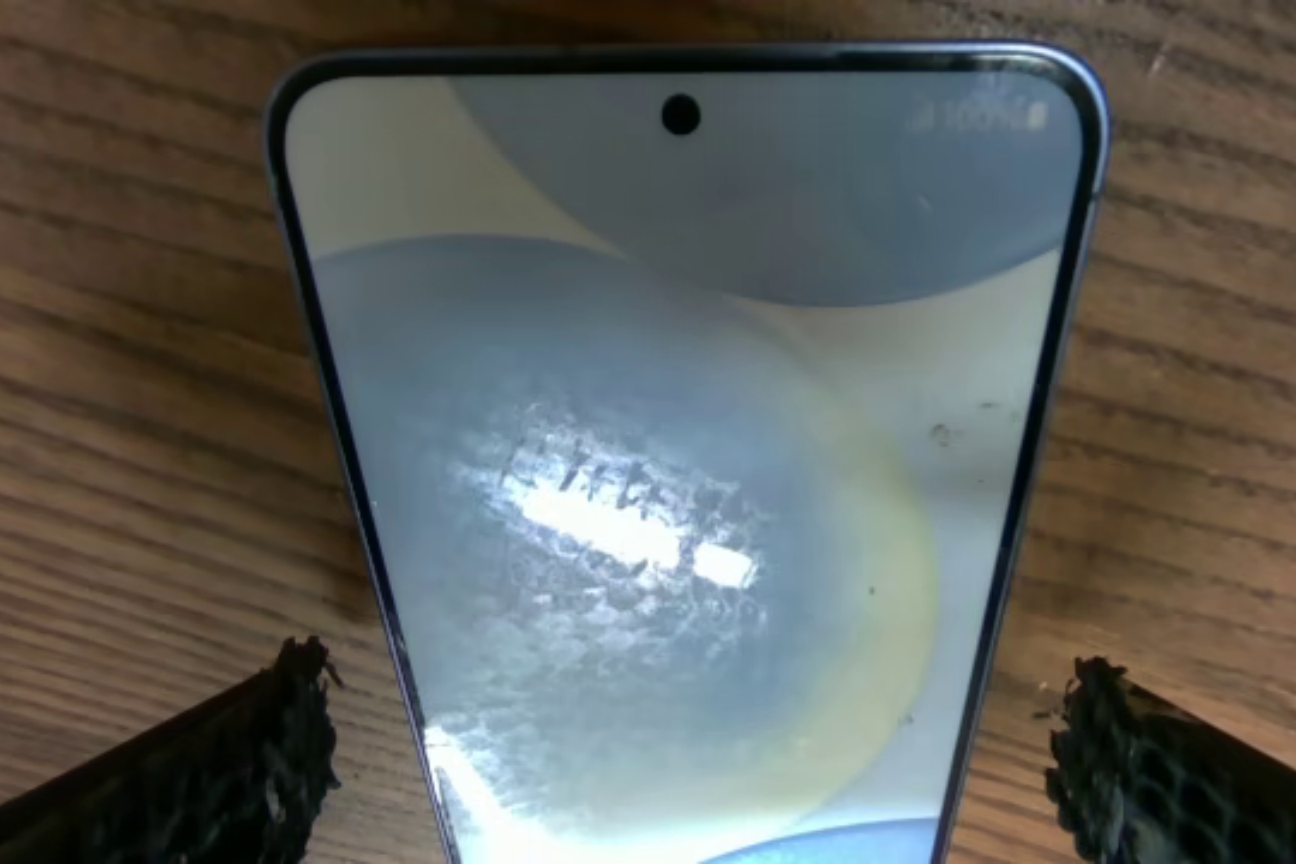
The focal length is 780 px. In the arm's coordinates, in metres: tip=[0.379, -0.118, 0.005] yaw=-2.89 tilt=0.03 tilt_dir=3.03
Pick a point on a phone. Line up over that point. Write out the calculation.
Phone: pixel (690, 267)
Spot straight below the gripper: (696, 670)
Error right in the picture ≈ -0.001 m
Error up in the picture ≈ 0.053 m
Picture right, in the arm's axes = (cos(yaw), sin(yaw)) = (cos(-2.89), sin(-2.89)) = (-0.969, -0.249)
Picture up, in the arm's axes = (-sin(yaw), cos(yaw)) = (0.249, -0.969)
Move = error right × picture right + error up × picture up = -0.001 × (-0.969, -0.249) + 0.053 × (0.249, -0.969) = (0.014, -0.051) m
Goal = tip + move = (0.379, -0.118) + (0.014, -0.051) = (0.393, -0.169) m
Distance to move = √(0.014² + (-0.051)²) = 0.053 m
Lined up already (within 0.02 m)? 0.053 ≥ 0.02, so no
